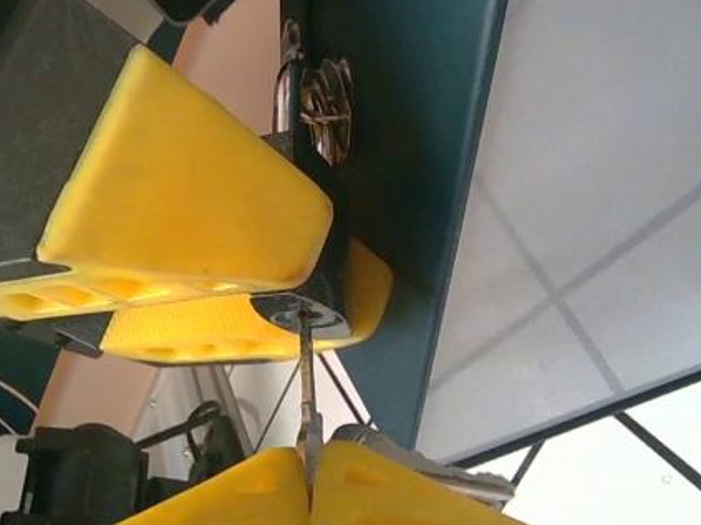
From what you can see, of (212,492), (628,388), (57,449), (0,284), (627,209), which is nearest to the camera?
(212,492)

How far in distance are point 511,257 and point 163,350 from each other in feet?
0.260

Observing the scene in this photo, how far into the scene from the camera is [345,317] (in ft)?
0.373

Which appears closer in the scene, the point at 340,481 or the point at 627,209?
the point at 340,481

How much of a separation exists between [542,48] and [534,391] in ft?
0.284

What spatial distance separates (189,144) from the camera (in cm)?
9.1

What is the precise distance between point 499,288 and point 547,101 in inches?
1.48

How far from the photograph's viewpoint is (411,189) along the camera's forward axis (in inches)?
4.53

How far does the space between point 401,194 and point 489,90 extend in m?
0.030

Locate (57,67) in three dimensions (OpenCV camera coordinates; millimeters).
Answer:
(-46, -31, 99)

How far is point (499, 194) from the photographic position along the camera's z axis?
0.353 feet

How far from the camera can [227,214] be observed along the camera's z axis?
9.3 cm

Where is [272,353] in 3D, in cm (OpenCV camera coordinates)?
(-1.7, 1.9, 14.0)

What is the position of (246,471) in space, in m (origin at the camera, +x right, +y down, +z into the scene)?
(-0.013, 0.026, 0.082)

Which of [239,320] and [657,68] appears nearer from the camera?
[657,68]

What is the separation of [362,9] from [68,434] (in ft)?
1.216

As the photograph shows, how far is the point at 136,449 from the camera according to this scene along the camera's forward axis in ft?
1.385

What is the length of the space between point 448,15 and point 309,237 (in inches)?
1.48

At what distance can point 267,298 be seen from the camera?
0.334ft

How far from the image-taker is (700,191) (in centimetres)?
13.2

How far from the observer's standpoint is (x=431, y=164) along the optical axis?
4.23 inches

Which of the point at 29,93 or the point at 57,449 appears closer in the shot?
the point at 29,93

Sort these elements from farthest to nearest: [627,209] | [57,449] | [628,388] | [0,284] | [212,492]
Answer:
[57,449] > [628,388] > [627,209] > [0,284] > [212,492]
